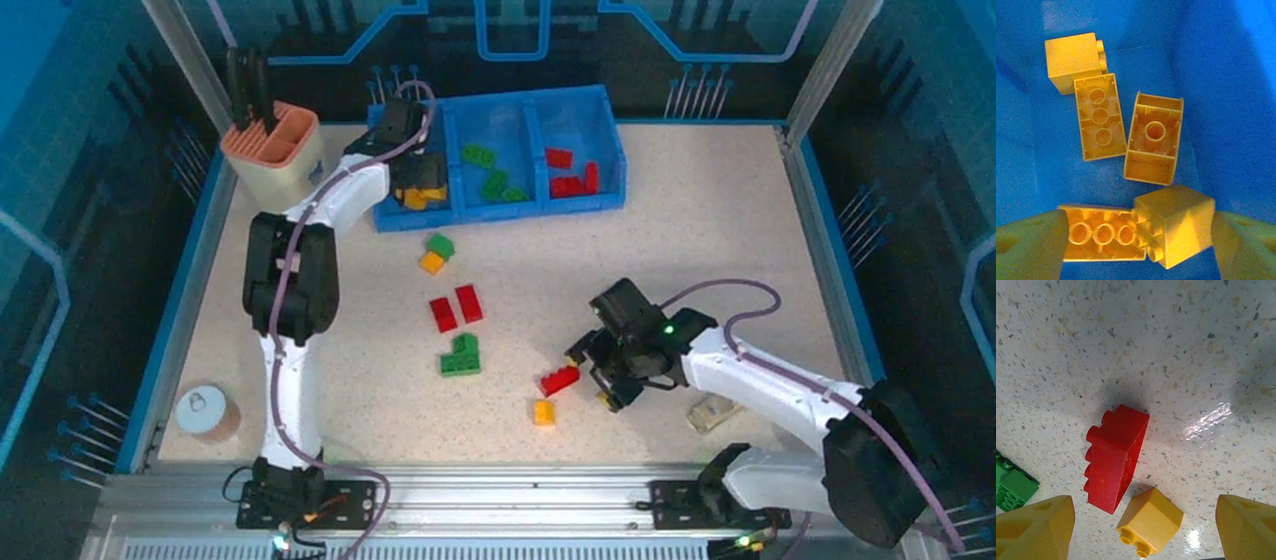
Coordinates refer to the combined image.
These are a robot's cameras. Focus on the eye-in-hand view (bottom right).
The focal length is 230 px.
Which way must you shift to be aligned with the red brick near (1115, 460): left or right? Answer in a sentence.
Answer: To line up with the red brick near (1115, 460), the gripper must shift left.
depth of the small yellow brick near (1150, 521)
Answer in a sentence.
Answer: The image puts the small yellow brick near (1150, 521) at a depth of 15.8 cm.
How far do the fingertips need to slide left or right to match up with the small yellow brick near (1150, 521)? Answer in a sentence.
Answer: The left/right displacement of the small yellow brick near (1150, 521) relative to the tool tip is 0.4 cm to the right.
